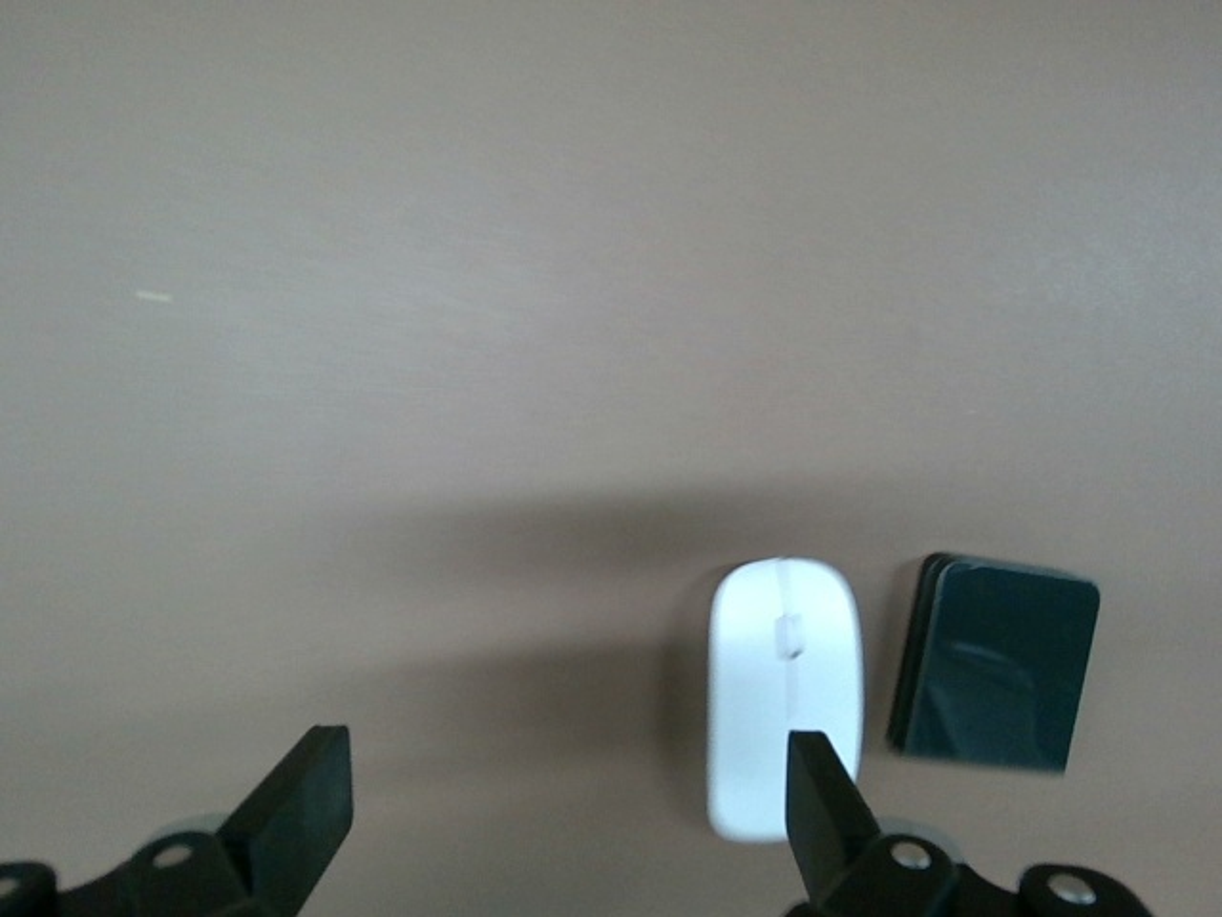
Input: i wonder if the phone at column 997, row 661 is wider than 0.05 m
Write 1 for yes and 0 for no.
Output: 1
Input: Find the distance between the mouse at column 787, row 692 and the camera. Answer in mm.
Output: 286 mm
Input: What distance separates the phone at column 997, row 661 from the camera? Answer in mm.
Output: 296 mm
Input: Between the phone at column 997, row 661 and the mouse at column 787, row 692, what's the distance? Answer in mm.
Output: 89 mm
